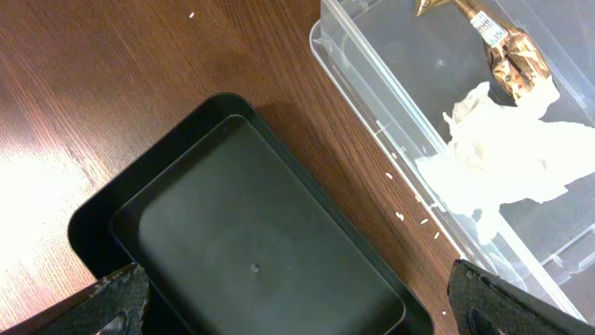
how far away is the point at [388, 47] from the camera in this shot
Use inches. Answer: 11.9
how far away is the point at [77, 283] from the camera in this shot
Use inches. Answer: 11.6
how far away is the point at [342, 151] from the camera in this shot
Use inches. Answer: 11.7
